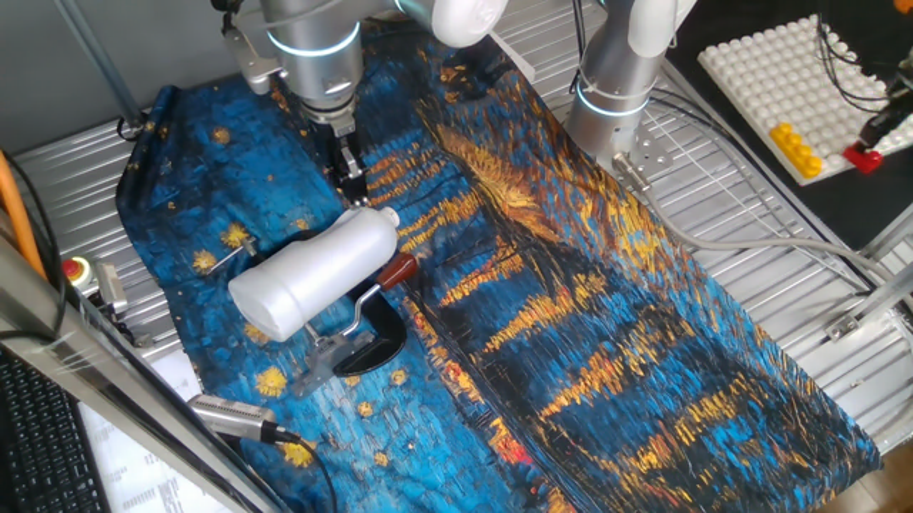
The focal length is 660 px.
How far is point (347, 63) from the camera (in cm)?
74.1
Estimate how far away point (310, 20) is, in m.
0.668
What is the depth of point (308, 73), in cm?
73.1
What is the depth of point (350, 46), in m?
0.739
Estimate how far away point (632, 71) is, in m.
1.022
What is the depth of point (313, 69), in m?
0.726
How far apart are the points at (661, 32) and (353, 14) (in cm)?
48.3
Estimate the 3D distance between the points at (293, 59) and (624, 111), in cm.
59.7
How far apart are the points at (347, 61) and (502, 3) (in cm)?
18.5
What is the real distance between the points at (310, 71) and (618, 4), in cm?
46.9
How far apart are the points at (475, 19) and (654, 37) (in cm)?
40.7
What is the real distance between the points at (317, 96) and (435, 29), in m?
0.175
